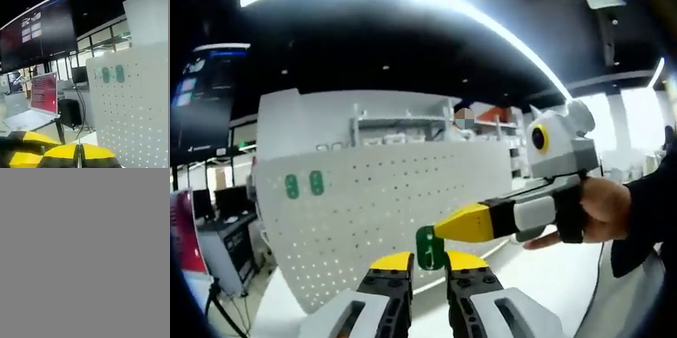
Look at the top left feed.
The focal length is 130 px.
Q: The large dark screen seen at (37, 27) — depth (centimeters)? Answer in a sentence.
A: The estimated depth of the large dark screen seen at (37, 27) from the camera is 65.1 cm.
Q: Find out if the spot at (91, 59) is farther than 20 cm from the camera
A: yes
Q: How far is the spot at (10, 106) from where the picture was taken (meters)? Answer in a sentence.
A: The distance between the lens and the spot at (10, 106) is 3.878 m.
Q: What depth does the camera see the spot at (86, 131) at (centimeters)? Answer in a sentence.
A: In this image, the depth of the spot at (86, 131) is roughly 257.4 cm.
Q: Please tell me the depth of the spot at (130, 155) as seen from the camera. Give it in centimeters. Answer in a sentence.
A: The camera sees the spot at (130, 155) at a depth of 33.7 cm.
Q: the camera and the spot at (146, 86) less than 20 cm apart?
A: no
